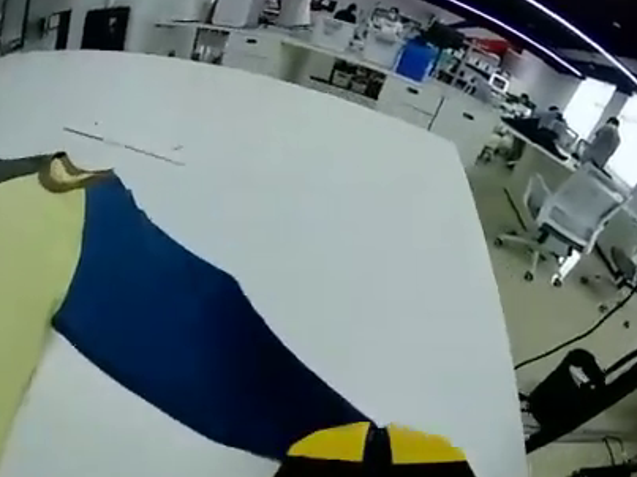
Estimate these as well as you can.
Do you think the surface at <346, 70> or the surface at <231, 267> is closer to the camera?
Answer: surface at <231, 267>
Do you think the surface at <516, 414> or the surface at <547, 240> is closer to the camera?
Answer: surface at <516, 414>
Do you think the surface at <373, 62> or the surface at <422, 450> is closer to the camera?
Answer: surface at <422, 450>
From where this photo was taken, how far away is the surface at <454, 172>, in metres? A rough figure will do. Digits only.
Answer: 0.70
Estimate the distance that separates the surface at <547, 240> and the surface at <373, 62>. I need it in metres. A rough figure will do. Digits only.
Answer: 1.84
